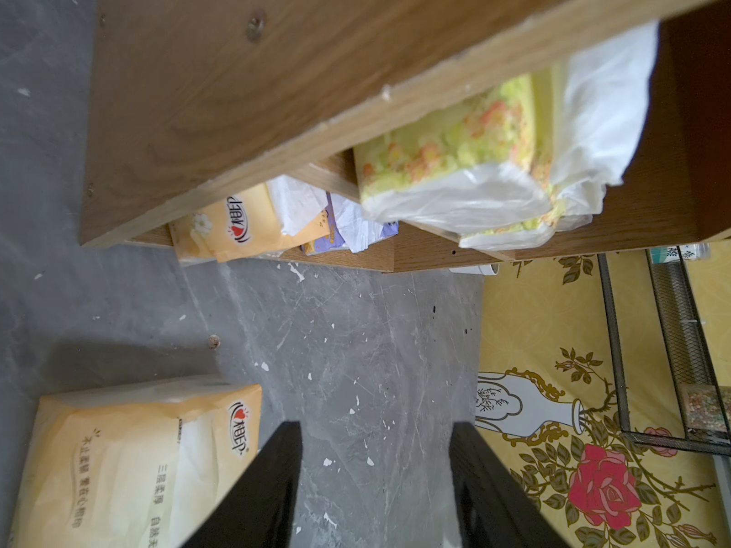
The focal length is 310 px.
the spot at pixel (396,506) vs the spot at pixel (62,269) farther: The spot at pixel (396,506)
more remote of the spot at pixel (194,174) and the spot at pixel (527,308): The spot at pixel (527,308)
measured depth of the spot at pixel (281,485): 8.4 cm
measured depth of the spot at pixel (21,298): 15.7 cm
viewer distance to the spot at pixel (59,247): 16.9 cm
real distance the spot at pixel (194,174) to the spot at pixel (62,269): 13.4 cm
